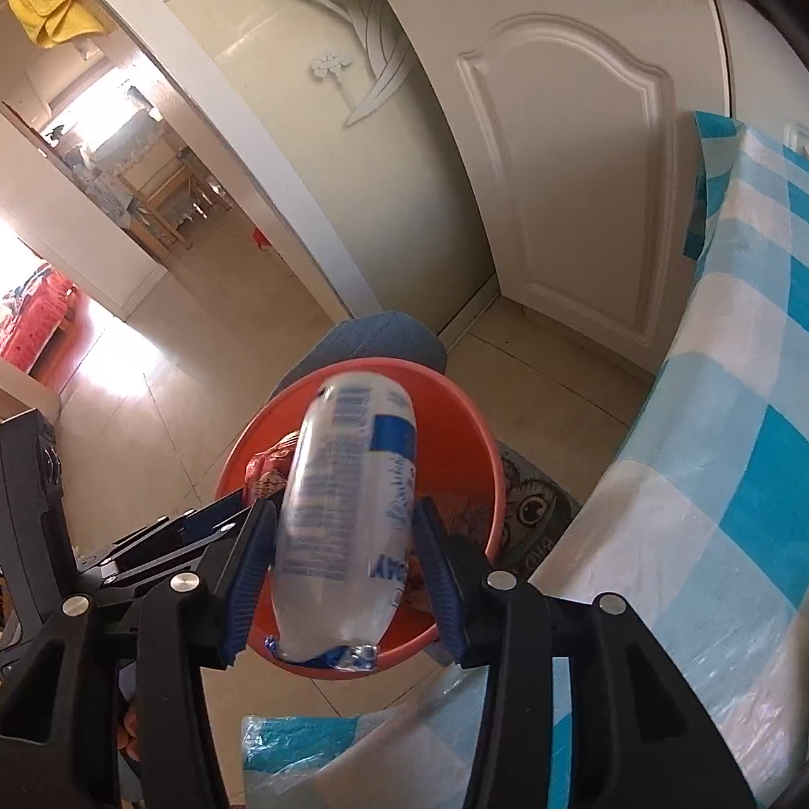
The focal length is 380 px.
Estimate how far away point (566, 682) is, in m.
0.088
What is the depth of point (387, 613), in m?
0.096
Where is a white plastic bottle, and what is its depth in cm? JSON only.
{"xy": [343, 540], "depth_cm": 9.9}
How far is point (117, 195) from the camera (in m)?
1.730
